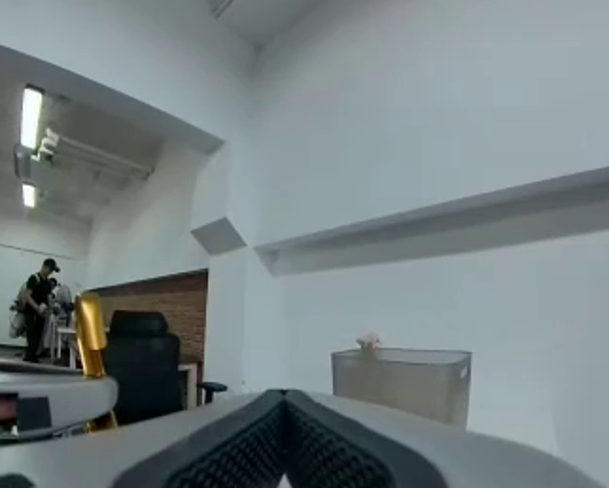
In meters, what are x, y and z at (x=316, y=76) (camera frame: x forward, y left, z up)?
(1.498, -0.080, 0.954)

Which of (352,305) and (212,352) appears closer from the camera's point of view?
(352,305)

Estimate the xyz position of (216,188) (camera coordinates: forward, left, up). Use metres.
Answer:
(1.595, 0.510, 0.329)

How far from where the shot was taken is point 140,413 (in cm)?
123.2

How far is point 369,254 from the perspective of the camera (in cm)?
125.5

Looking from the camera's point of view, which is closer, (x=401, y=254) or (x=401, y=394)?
(x=401, y=394)

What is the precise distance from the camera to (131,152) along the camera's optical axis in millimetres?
3418

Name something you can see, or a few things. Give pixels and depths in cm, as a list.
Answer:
- bin (403, 384): 62.8 cm

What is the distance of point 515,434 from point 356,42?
6.129ft

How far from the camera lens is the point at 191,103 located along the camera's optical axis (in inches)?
59.25

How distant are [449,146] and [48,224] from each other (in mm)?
6991

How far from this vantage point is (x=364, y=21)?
1345mm

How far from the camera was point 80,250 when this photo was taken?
5139mm

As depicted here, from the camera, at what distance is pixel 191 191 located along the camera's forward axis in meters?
2.357

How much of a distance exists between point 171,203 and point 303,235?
1852 millimetres

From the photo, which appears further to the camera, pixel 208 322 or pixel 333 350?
pixel 208 322

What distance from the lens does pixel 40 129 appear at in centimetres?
227.2

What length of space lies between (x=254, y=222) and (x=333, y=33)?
122.9 cm
